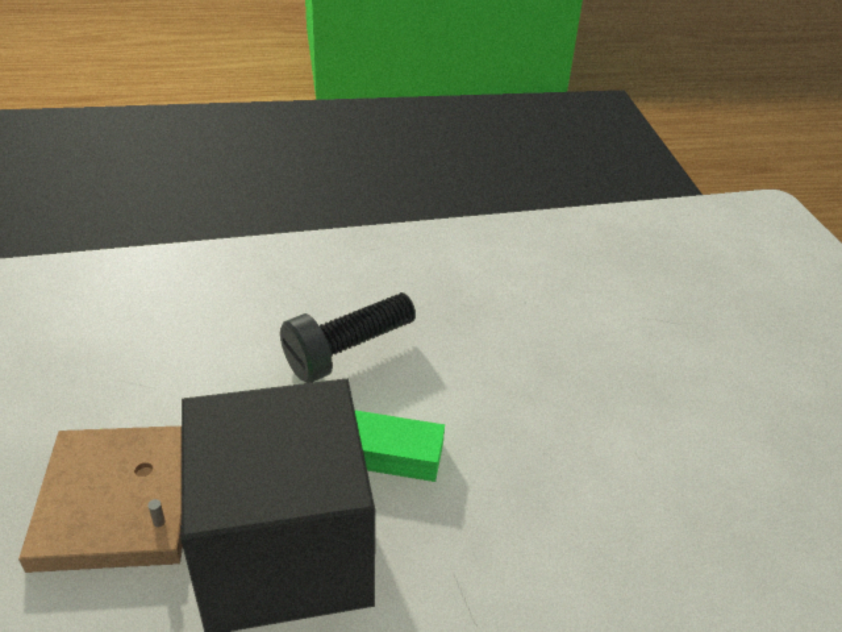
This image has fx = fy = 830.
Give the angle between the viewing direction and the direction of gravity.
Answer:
49°
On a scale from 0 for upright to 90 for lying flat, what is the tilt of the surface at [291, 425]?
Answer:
90°
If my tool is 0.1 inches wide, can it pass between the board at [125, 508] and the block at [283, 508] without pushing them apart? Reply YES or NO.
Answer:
YES
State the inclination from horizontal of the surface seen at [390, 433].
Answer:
0°
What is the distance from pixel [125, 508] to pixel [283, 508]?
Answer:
3.6 inches
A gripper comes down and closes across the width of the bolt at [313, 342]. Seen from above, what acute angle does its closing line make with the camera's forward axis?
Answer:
35°
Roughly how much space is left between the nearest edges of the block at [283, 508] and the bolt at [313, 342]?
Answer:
1.9 inches
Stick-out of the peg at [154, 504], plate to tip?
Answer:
0.4 inches
